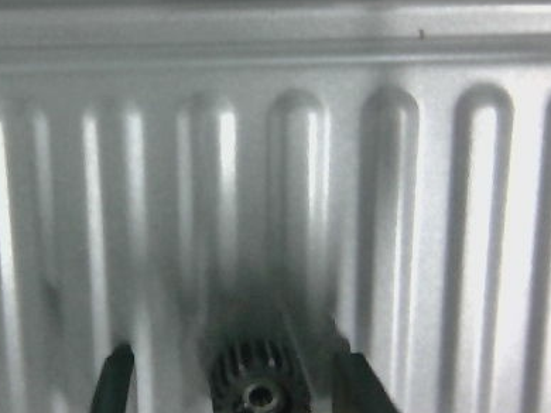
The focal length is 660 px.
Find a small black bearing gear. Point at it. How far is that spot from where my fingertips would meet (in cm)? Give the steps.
Where the fingertips would meet: at (233, 391), depth ≈ 16.0 cm
Small black bearing gear: at (259, 388), depth ≈ 14.7 cm
Forward = object depth − fingertip depth = 14.7 − 16.0 = -1.3 cm
Right of the fingertips ≈ 0.5 cm
Down from the fingertips ≈ -0.5 cm
Distance = √(forward² + right² + down²) = √((-1.3)² + 0.5² + (-0.5)²) = 1.5 cm
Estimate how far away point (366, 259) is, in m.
0.15
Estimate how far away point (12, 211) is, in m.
0.15
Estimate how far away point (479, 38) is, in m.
0.14
